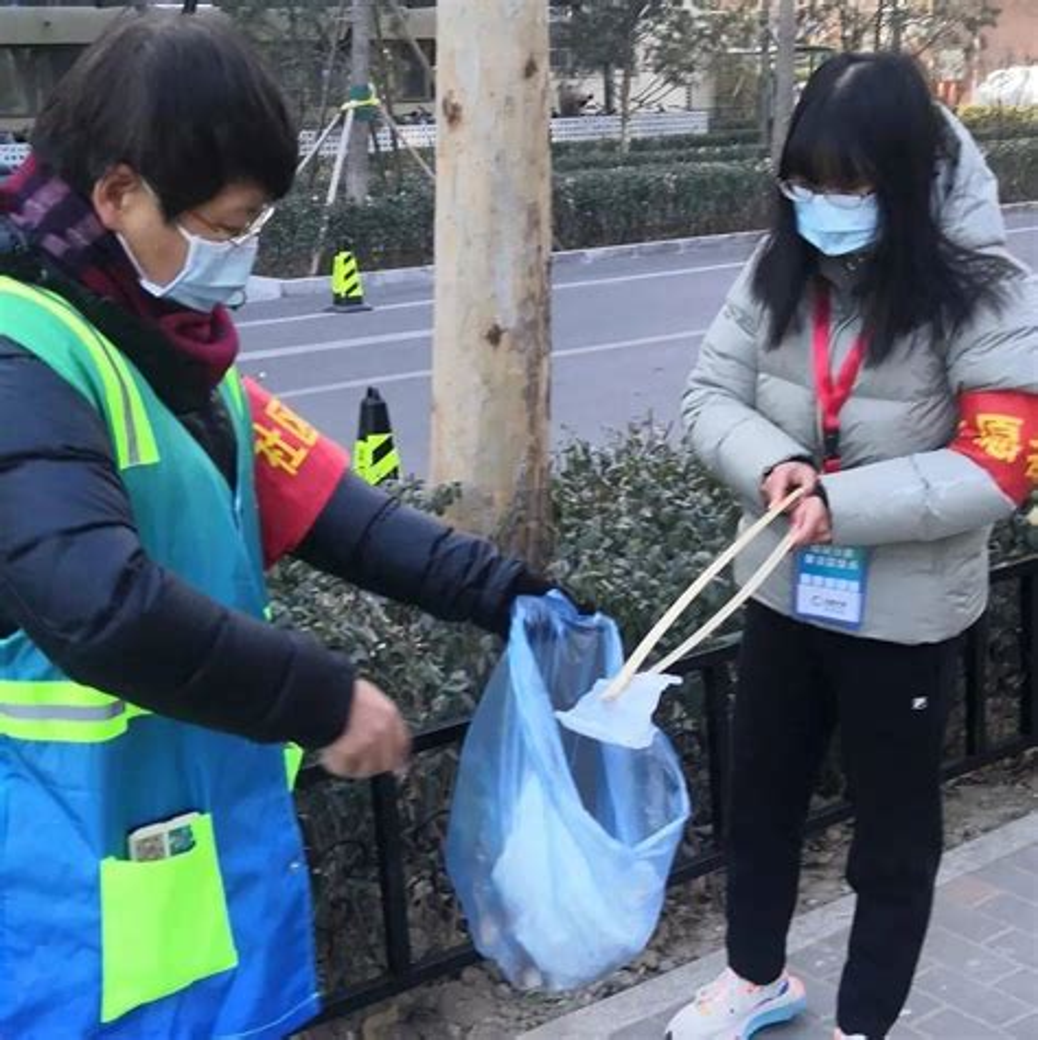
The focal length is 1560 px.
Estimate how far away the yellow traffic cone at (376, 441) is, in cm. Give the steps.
Edge pixels: (367, 387), (388, 482)
Real size: about 38.1 cm
Size in pixels = sqrt((388 - 367)^2 + (482 - 387)^2) = 97 px
Distance from the camera = focal length * real size / size in pixels = 1560 * 38.1 / 97 = 612.7 cm
